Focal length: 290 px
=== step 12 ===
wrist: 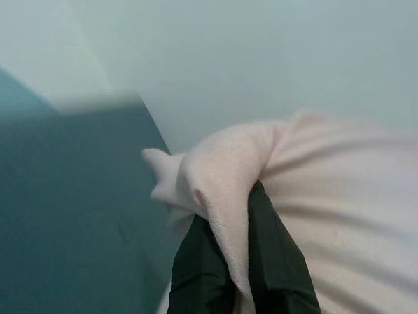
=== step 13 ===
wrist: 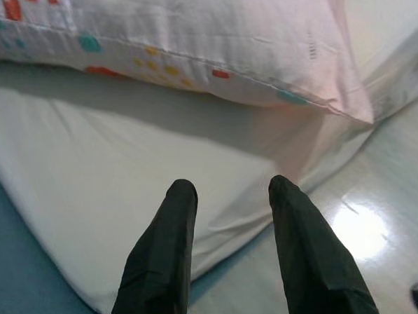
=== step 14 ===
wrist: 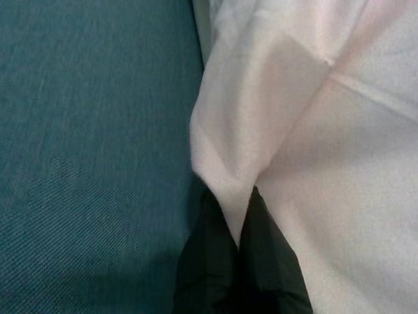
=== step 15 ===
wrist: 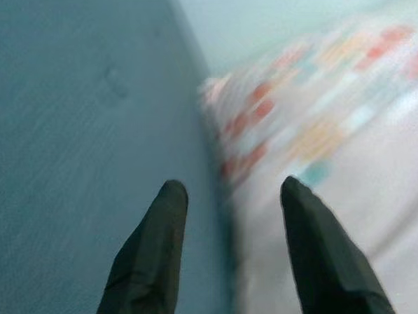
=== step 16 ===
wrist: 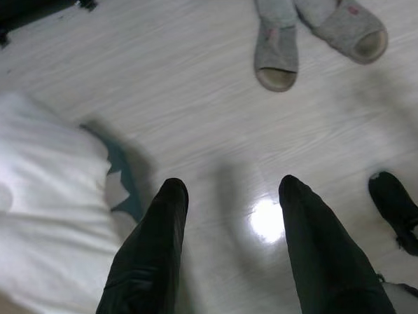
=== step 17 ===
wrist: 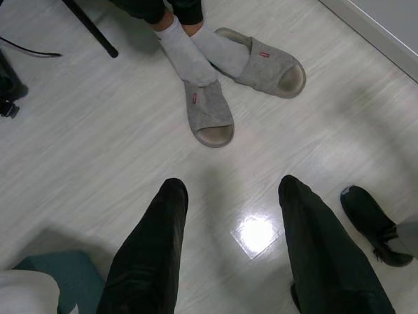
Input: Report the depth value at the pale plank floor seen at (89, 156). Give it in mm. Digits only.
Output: 738
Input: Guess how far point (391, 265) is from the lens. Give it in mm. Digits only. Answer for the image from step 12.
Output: 86
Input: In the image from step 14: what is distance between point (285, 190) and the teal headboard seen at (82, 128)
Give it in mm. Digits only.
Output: 103
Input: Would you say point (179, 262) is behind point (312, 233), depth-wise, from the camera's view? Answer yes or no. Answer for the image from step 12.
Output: No.
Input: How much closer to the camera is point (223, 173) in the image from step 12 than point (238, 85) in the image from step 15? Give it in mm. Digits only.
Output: 417
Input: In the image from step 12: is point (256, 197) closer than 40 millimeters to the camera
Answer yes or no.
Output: No.
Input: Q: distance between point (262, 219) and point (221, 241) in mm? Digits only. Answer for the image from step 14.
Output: 11
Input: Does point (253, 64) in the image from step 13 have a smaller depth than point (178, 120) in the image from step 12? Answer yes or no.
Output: Yes.
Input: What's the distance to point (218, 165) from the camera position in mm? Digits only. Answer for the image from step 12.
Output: 79
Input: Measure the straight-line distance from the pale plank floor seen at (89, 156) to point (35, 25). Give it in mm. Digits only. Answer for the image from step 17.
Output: 448
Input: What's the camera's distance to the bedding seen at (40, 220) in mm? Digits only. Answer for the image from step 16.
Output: 305
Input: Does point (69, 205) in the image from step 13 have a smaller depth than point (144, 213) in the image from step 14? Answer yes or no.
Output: No.
